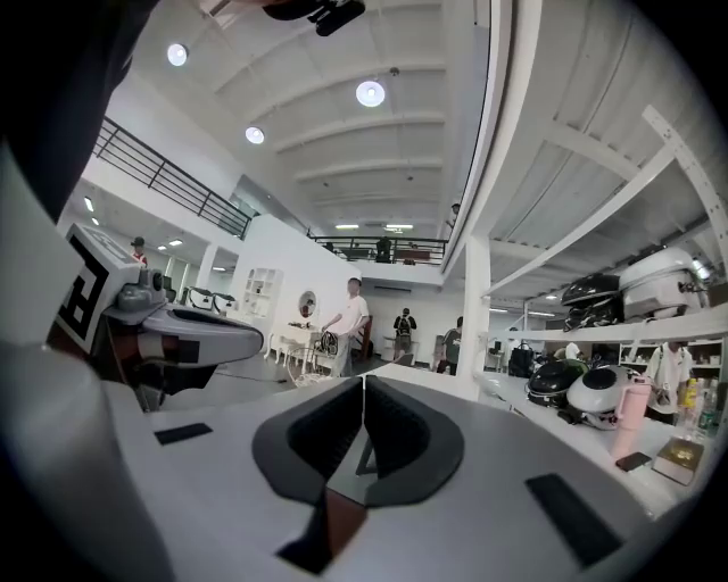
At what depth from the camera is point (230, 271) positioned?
4.672 m

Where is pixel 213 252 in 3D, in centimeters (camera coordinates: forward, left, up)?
(366.8, 407.3, 107.5)

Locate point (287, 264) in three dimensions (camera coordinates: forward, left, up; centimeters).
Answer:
(373.5, 179.4, 66.0)

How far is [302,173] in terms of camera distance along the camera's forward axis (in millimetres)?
5611

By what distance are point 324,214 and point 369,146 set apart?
404.3cm

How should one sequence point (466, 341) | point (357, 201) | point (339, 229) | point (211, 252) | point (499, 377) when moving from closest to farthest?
point (499, 377) < point (466, 341) < point (211, 252) < point (357, 201) < point (339, 229)

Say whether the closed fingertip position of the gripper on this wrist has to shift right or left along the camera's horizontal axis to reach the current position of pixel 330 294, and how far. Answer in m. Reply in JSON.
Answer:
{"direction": "left", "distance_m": 0.677}

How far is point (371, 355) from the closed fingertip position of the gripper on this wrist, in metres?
5.341

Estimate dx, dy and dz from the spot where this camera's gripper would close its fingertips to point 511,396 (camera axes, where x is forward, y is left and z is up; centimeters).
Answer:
(71.4, -96.7, -62.7)

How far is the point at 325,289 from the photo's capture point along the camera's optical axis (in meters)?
3.399

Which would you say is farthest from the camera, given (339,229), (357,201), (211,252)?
(339,229)

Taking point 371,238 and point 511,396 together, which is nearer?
point 511,396

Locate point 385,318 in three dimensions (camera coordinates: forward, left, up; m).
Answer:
(5.419, -0.638, -0.833)

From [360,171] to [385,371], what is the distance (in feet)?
20.243

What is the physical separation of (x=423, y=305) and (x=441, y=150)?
4.816 metres

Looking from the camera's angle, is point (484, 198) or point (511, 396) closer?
point (511, 396)

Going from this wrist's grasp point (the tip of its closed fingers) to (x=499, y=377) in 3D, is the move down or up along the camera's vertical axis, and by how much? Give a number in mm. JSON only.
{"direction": "down", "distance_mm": 754}

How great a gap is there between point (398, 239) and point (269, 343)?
421.5 cm

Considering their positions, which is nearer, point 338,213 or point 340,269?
point 340,269

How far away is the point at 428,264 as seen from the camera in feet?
15.146

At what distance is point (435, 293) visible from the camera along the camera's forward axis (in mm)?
5249

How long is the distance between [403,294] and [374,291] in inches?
36.81

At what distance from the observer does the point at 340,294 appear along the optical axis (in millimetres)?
3303

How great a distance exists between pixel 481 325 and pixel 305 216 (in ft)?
24.285

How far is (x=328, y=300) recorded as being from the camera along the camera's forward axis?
3.344 meters

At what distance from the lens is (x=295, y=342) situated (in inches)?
116.57

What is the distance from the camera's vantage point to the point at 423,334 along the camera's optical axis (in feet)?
16.719
